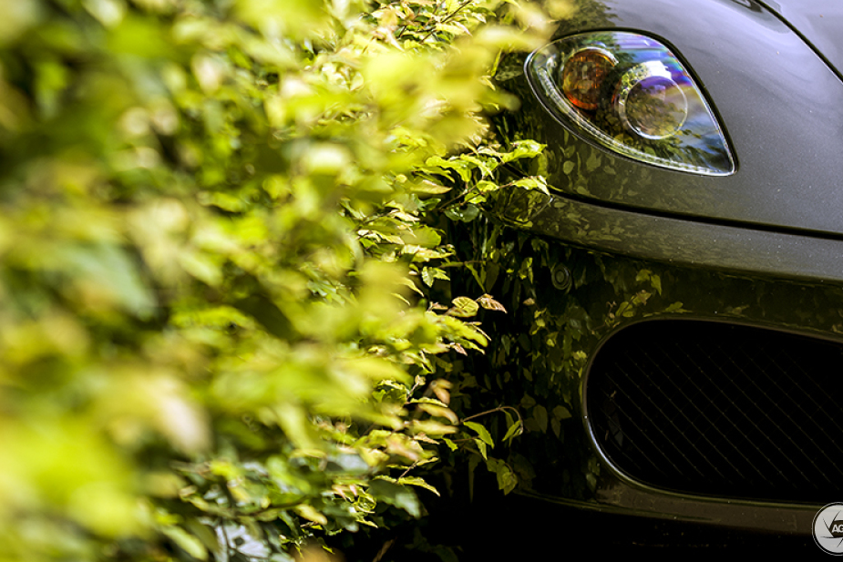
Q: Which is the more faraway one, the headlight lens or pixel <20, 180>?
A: I'd go with the headlight lens.
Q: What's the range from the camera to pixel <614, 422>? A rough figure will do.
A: Looks like 7 feet.
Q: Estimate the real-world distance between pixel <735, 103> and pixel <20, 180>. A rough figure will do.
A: Best guess: 4 feet.
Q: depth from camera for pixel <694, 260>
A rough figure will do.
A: It's 7 feet away.
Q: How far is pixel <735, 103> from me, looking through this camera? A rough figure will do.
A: Its depth is about 7 feet.
